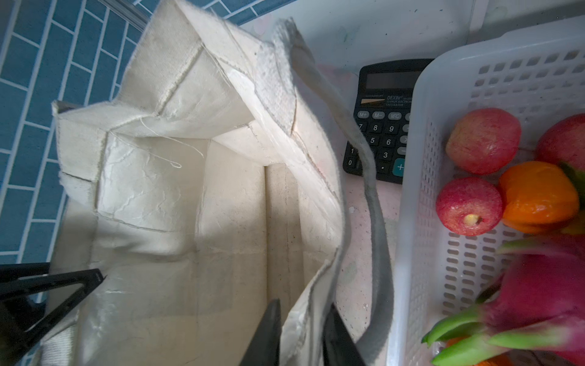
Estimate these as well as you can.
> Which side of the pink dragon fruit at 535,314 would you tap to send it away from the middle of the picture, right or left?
Left
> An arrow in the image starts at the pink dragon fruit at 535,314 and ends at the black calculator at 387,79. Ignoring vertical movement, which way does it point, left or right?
Left
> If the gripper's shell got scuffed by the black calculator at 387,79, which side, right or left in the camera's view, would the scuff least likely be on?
Left
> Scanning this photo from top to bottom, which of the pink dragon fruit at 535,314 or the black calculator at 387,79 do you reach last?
The pink dragon fruit
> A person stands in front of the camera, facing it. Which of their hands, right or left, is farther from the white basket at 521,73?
Right
